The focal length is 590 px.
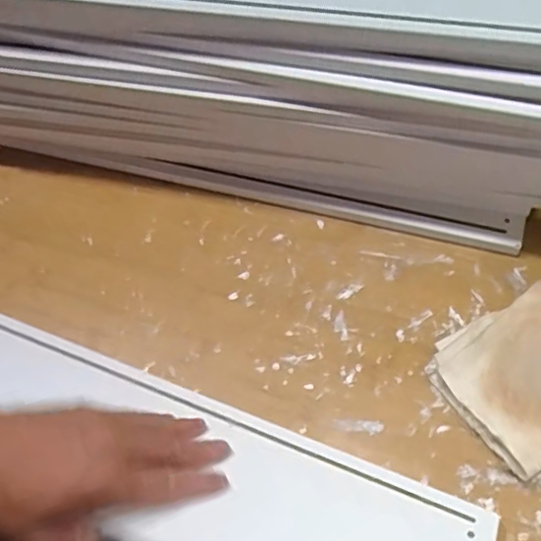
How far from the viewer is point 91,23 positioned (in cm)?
50.3

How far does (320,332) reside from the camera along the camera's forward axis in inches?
18.98

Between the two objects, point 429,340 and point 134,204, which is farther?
point 134,204

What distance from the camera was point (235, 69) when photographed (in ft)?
1.595

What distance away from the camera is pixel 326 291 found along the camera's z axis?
1.658 feet

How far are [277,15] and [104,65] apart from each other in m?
0.158

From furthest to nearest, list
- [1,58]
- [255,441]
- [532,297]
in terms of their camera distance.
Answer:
1. [1,58]
2. [532,297]
3. [255,441]

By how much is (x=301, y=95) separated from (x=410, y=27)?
0.327ft

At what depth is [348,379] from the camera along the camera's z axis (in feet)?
1.488

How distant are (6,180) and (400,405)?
1.453 ft

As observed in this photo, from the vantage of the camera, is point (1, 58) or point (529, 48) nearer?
point (529, 48)

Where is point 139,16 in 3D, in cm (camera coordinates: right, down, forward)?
(-10.0, -19.8, 48.2)

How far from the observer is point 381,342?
1.537 feet

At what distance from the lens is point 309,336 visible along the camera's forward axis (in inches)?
18.94

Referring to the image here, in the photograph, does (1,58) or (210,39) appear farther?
(1,58)

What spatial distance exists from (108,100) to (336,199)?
21.5cm

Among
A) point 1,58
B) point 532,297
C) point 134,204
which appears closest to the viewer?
point 532,297

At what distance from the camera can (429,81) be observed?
442 millimetres

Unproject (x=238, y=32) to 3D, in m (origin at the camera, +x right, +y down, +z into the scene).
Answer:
(-0.023, -0.184, 0.469)

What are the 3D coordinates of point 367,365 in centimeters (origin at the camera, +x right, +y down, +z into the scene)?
(7.8, 7.6, 45.8)

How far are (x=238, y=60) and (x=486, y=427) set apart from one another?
0.346 m

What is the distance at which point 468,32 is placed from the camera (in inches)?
16.40

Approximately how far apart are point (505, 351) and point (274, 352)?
18.4 centimetres
